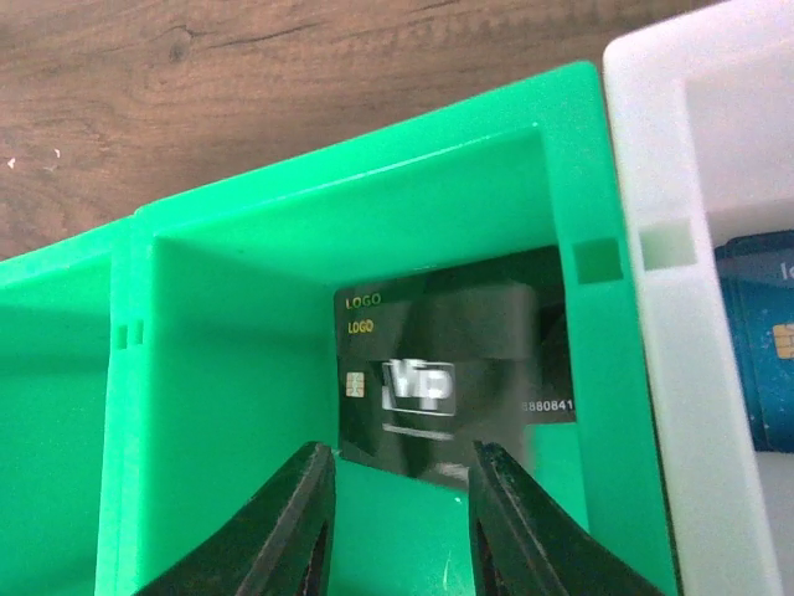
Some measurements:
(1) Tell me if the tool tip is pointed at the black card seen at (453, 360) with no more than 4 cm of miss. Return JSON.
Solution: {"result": true}
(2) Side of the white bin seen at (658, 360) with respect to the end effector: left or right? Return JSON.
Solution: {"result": "right"}
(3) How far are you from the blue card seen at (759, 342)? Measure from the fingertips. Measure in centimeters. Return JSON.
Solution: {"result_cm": 9.8}
